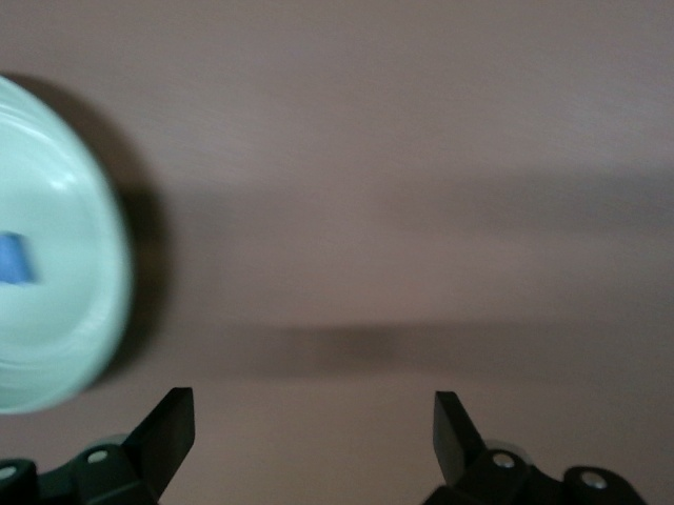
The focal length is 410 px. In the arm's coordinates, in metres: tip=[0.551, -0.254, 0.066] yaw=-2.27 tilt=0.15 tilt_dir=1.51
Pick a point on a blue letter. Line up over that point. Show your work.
Blue letter: at (13, 260)
Where the gripper would land: (337, 343)
Error right in the image ≈ -0.192 m
Error up in the image ≈ 0.050 m
Image right, in the arm's axes = (cos(yaw), sin(yaw)) = (cos(-2.27), sin(-2.27)) = (-0.644, -0.765)
Image up, in the arm's axes = (-sin(yaw), cos(yaw)) = (0.765, -0.644)
Move = error right · image right + error up · image up = -0.192 · (-0.644, -0.765) + 0.050 · (0.765, -0.644) = (0.162, 0.115) m
New position = tip + move = (0.551, -0.254) + (0.162, 0.115) = (0.713, -0.139) m
Length of the move = √(0.162² + 0.115²) = 0.199 m
Already lined up (within 0.02 m)? 0.199 ≥ 0.02, so no
